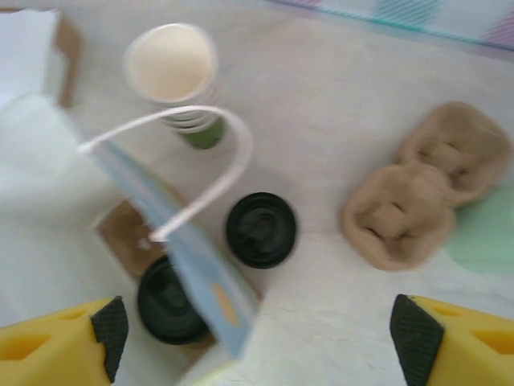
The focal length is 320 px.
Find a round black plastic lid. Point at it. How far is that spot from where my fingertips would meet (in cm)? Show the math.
Where the fingertips would meet: at (258, 313), depth: about 9.3 cm
Round black plastic lid: at (261, 223), depth: about 39.5 cm
Ahead = object depth - fingertip depth = 39.5 - 9.3 = 30.2 cm
Right of the fingertips: about 0.9 cm
Down from the fingertips: about 0.1 cm
Distance = sqrt(ahead^2 + right^2 + down^2) = sqrt(30.2^2 + 0.9^2 + 0.1^2) = 30.2 cm
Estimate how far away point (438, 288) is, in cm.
41.0
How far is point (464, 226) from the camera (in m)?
0.371
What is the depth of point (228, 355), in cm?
16.3
